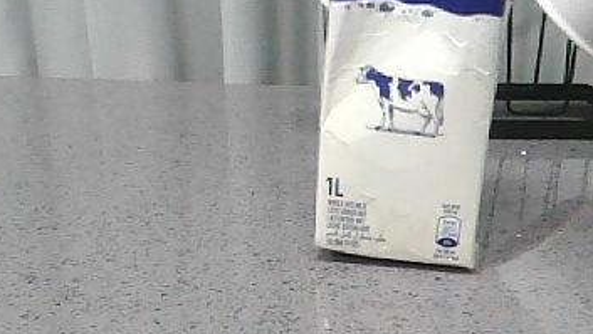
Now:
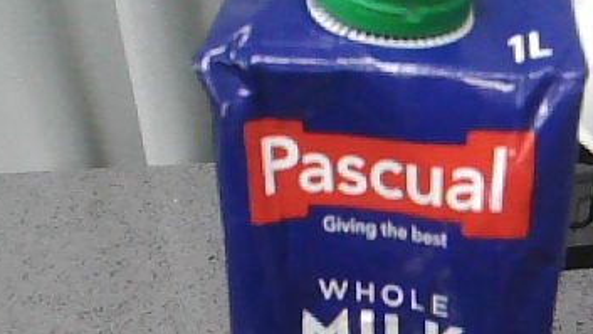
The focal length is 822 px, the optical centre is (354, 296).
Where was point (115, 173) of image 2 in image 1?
[199, 85]
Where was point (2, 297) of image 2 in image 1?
[121, 127]
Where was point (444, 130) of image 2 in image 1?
out of view
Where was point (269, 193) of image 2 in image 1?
out of view
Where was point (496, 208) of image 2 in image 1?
out of view
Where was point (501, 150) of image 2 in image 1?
out of view
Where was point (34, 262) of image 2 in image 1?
[143, 116]
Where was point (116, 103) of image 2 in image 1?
[207, 33]
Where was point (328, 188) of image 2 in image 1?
out of view
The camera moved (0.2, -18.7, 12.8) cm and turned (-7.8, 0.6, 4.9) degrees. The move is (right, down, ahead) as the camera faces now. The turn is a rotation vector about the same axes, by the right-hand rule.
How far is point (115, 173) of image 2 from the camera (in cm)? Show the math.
Same point in image 1: (199, 85)
Lens distortion: small
Without the rotation = (199, 85) rotated by (7.8, -0.6, -4.9) degrees = (160, -24)
Parallax in y = -24 - 173 = -197 px
Pixels from centre = -24 - 296 = -320 px
Depth = (focal length · move down - pixels from centre · move ahead) / parallax = (822 · (-18.7) - (-320) · 12.8) / (-197) = (-15371.4 - (-4096)) / (-197) = -11275.4 / (-197) = 57.2 cm
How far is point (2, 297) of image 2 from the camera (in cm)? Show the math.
Same point in image 1: (121, 127)
Lens distortion: small
Without the rotation = (121, 127) rotated by (7.8, -0.6, -4.9) degrees = (84, 28)
Parallax in y = 28 - 297 = -269 px
Pixels from centre = 28 - 296 = -268 px
Depth = (focal length · move down - pixels from centre · move ahead) / parallax = (822 · (-18.7) - (-268) · 12.8) / (-269) = (-15371.4 - (-3430.4)) / (-269) = -11941 / (-269) = 44.4 cm
